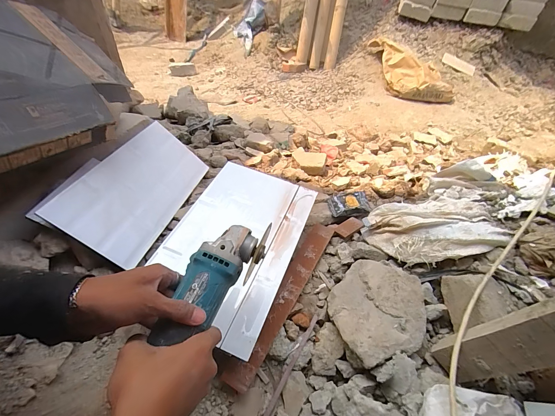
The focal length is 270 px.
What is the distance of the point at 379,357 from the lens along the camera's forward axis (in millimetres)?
430

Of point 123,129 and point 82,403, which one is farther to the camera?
point 123,129

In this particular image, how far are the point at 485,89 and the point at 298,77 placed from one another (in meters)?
1.108

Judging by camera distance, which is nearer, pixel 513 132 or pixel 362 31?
pixel 513 132

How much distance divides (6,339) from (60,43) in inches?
23.18

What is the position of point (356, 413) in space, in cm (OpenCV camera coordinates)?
(11.9, 30.9, 40.6)

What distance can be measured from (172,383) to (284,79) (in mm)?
1703

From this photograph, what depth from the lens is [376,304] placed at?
49.0cm

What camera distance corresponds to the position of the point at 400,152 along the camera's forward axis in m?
1.177

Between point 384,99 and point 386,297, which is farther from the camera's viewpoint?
point 384,99

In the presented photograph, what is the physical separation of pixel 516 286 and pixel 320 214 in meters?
0.418

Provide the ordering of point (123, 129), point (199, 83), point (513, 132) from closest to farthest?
point (123, 129), point (513, 132), point (199, 83)

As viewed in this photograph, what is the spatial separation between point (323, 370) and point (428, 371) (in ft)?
0.566

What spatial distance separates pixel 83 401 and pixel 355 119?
1.388 meters

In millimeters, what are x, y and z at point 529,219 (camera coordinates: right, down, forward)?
(489, 22, 525)

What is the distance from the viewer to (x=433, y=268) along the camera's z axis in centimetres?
54.9

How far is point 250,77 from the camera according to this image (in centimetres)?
168.2

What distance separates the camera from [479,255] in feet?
1.733

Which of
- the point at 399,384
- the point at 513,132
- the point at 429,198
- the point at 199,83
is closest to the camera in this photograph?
the point at 399,384

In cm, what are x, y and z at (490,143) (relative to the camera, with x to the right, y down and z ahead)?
(94.6, -28.6, 120.1)

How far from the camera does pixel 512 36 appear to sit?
5.549 ft

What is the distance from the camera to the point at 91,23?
3.504 ft

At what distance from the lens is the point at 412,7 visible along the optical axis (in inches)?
67.92
